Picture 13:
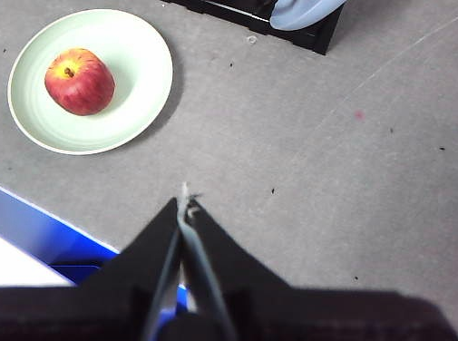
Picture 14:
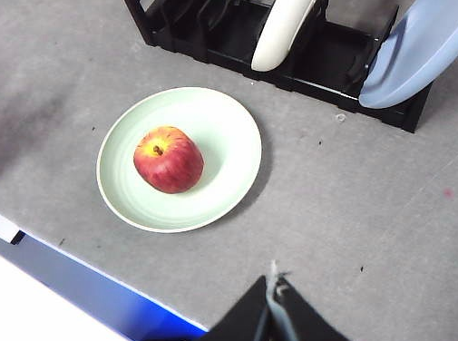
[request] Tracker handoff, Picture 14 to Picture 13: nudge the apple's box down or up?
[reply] up
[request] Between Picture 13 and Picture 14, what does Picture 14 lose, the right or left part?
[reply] right
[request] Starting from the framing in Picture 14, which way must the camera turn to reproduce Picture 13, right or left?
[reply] right
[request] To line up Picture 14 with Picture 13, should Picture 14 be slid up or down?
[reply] up
